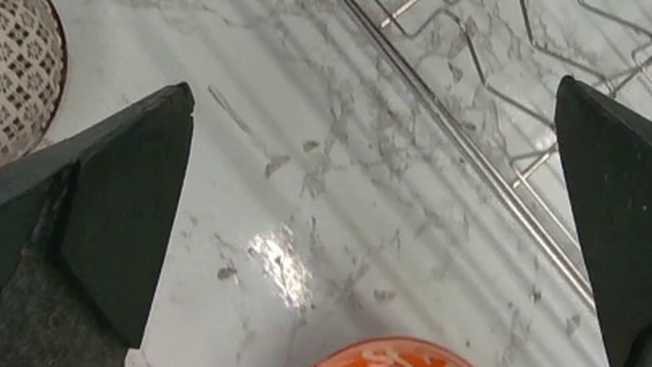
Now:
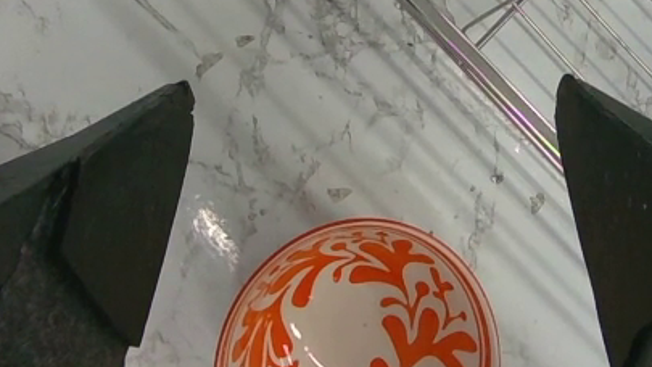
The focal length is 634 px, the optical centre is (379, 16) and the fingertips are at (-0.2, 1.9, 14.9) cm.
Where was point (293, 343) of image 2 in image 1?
out of view
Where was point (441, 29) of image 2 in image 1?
[487, 156]
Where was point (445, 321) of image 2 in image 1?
out of view
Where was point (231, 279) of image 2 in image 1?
out of view
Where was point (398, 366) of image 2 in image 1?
out of view
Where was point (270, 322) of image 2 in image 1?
out of view
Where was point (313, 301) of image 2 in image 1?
out of view
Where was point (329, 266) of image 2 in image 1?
out of view
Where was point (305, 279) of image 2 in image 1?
out of view
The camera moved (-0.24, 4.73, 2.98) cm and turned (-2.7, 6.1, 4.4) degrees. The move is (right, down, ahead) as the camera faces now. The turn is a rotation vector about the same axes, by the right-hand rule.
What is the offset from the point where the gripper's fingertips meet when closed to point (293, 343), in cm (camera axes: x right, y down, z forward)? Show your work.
Same point in image 1: out of view, so can't triangulate
Depth ≈ 28.4 cm
Right of the camera ≈ -3.9 cm
Down from the camera ≈ 14.8 cm
Offset = (right, down, depth) - fingertips = (-3.9, 14.8, 28.4) - (-0.2, 1.9, 14.9) = (-3.7, 12.9, 13.5) cm
Between the fingers? no
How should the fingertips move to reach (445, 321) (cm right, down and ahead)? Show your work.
Same point in image 1: out of view, so can't triangulate
Depth ≈ 28.2 cm
Right of the camera = (x - centre x) · depth / focal length = (445 - 379) · 28.2 / 634 = 2.9 cm
Down from the camera = (y - centre y) · depth / focal length = (321 - 16) · 28.2 / 634 = 13.6 cm
Offset = (right, down, depth) - fingertips = (2.9, 13.6, 28.2) - (-0.2, 1.9, 14.9) = (3.1, 11.7, 13.3) cm
Between the fingers? no
